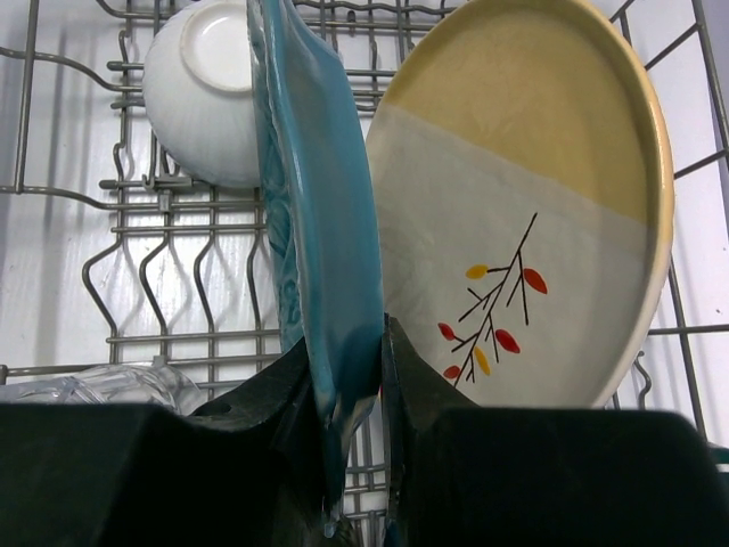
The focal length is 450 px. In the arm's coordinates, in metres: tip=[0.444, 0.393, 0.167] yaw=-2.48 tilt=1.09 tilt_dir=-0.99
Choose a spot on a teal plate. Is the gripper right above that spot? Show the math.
Teal plate: at (312, 156)
Going straight down, the gripper lands at: (357, 326)
Error right in the picture ≈ -0.017 m
Error up in the picture ≈ 0.031 m
Picture right, in the arm's axes = (cos(yaw), sin(yaw)) = (cos(-2.48), sin(-2.48)) = (-0.789, -0.614)
Picture up, in the arm's axes = (-sin(yaw), cos(yaw)) = (0.614, -0.789)
Move = error right × picture right + error up × picture up = -0.017 × (-0.789, -0.614) + 0.031 × (0.614, -0.789) = (0.032, -0.014) m
Goal = tip + move = (0.444, 0.393) + (0.032, -0.014) = (0.476, 0.379) m
Length of the move = √(0.032² + (-0.014)²) = 0.035 m
Lined up (within 0.02 m)? 0.035 ≥ 0.02, so no
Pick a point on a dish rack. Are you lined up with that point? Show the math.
Dish rack: at (180, 242)
Going straight down, the gripper lands at: (357, 326)
Error right in the picture ≈ -0.101 m
Error up in the picture ≈ 0.066 m
Picture right, in the arm's axes = (cos(yaw), sin(yaw)) = (cos(-2.48), sin(-2.48)) = (-0.789, -0.614)
Picture up, in the arm's axes = (-sin(yaw), cos(yaw)) = (0.614, -0.789)
Move = error right × picture right + error up × picture up = -0.101 × (-0.789, -0.614) + 0.066 × (0.614, -0.789) = (0.120, 0.010) m
Goal = tip + move = (0.444, 0.393) + (0.120, 0.010) = (0.564, 0.403) m
Length of the move = √(0.120² + 0.010²) = 0.120 m
Lined up (within 0.02 m)? 0.120 ≥ 0.02, so no
